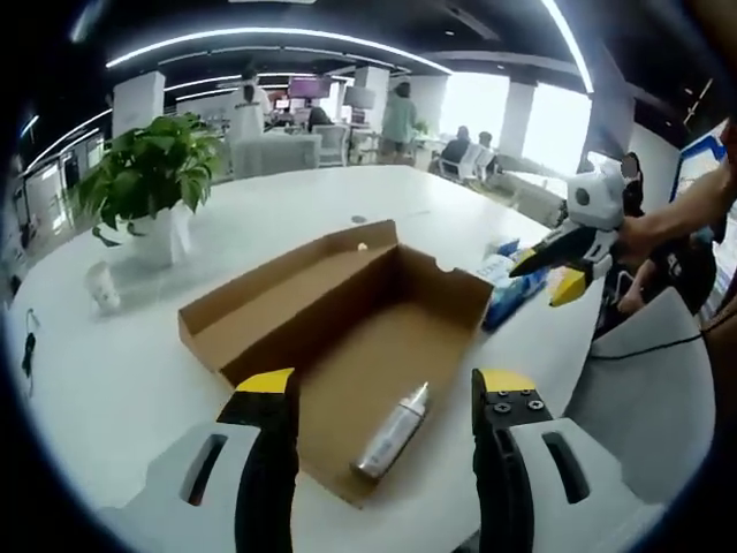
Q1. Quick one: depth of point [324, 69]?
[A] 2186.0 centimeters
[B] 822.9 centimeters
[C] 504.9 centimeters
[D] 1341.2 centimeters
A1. C

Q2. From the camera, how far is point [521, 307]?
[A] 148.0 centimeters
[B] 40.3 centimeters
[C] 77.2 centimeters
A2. B

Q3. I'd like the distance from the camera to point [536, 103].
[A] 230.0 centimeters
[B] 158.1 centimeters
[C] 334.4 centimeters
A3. C

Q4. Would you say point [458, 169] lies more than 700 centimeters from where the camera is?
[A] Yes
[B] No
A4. B

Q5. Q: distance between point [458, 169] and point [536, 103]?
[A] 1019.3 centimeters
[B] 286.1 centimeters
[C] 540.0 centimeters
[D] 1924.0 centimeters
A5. B

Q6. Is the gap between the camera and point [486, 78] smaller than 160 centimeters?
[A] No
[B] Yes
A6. A

